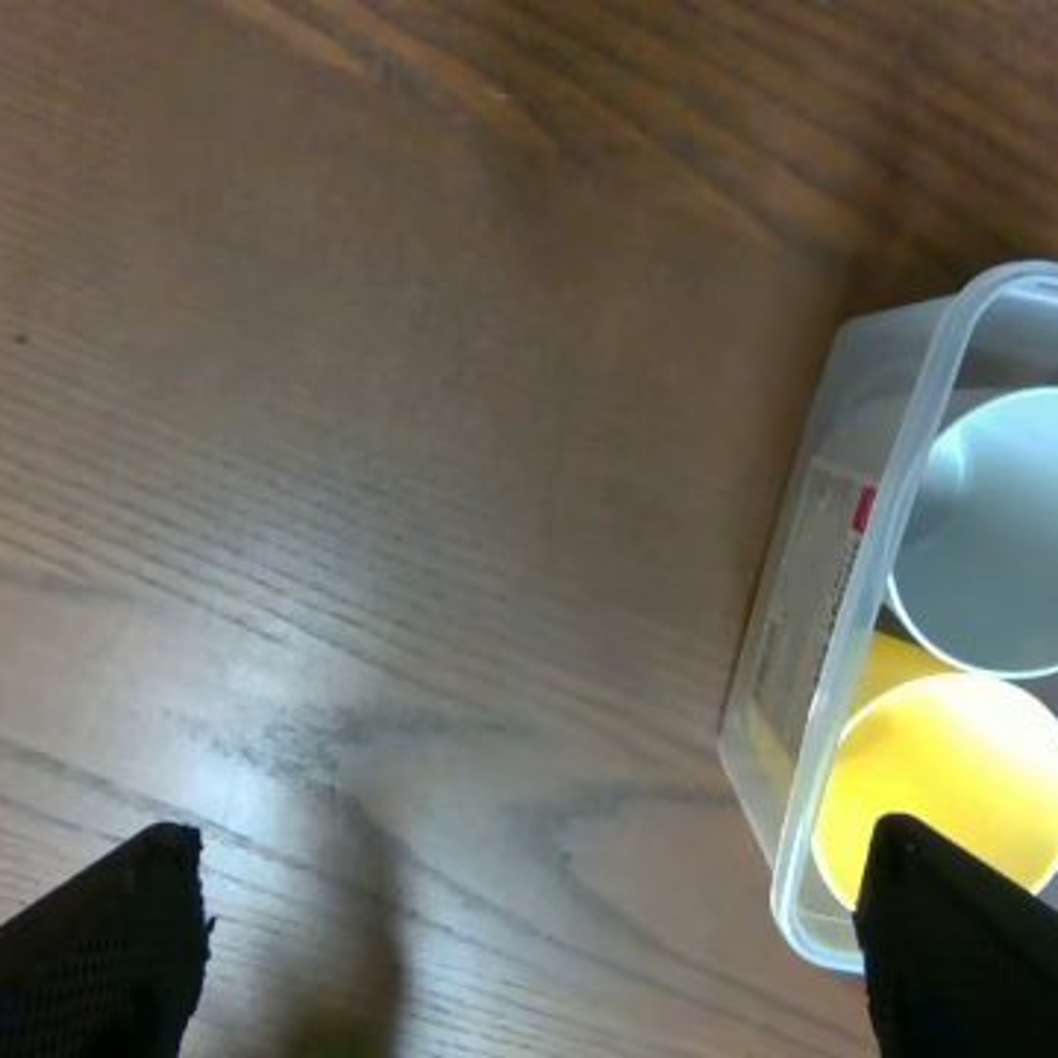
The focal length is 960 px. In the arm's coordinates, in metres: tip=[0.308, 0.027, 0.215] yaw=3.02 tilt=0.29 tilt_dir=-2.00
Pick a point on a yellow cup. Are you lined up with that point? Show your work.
Yellow cup: at (959, 759)
Going straight down, the gripper lands at: (450, 509)
Gap right in the picture ≈ 0.149 m
Gap up in the picture ≈ -0.066 m
Picture right, in the arm's axes = (cos(yaw), sin(yaw)) = (cos(3.02), sin(3.02)) = (-0.993, 0.121)
Picture up, in the arm's axes = (-sin(yaw), cos(yaw)) = (-0.121, -0.993)
Move = gap right × picture right + gap up × picture up = 0.149 × (-0.993, 0.121) + (-0.066) × (-0.121, -0.993) = (-0.140, 0.084) m
Target = tip + move = (0.308, 0.027) + (-0.140, 0.084) = (0.168, 0.111) m
Length of the move = √((-0.140)² + 0.084²) = 0.163 m
Lined up (within 0.02 m)? 0.163 ≥ 0.02, so no
